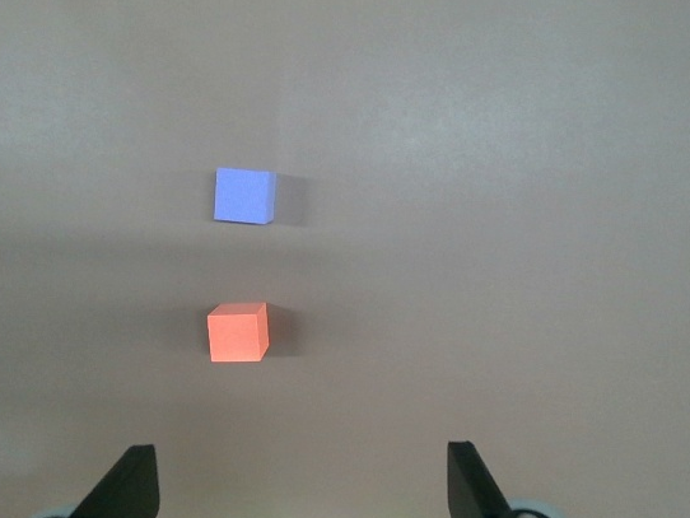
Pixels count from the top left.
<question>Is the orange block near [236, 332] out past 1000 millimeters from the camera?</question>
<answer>No</answer>
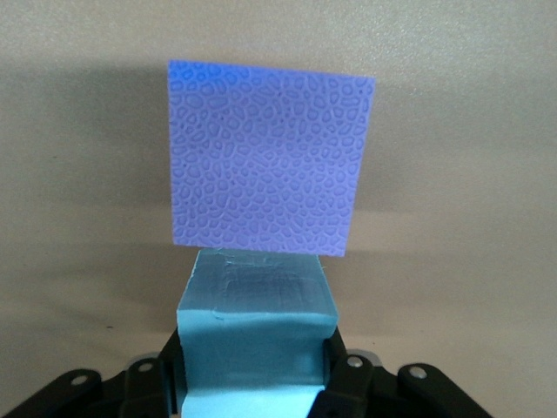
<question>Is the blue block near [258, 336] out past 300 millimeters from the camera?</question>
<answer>No</answer>
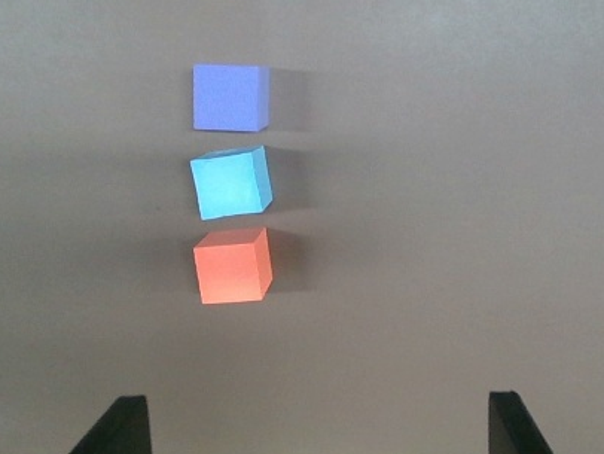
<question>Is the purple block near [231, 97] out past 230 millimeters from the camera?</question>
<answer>Yes</answer>
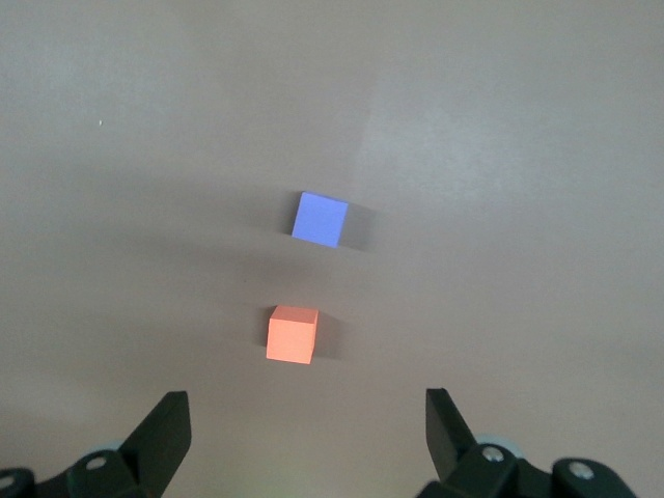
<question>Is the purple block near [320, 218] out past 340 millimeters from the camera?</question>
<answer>Yes</answer>
